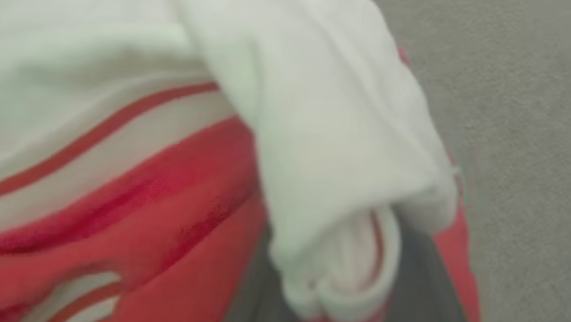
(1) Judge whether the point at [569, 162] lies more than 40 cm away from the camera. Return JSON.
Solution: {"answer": false}
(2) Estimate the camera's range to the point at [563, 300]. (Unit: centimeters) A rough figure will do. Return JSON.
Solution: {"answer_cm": 22}
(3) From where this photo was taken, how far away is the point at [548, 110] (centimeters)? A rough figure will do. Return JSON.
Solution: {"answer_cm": 30}
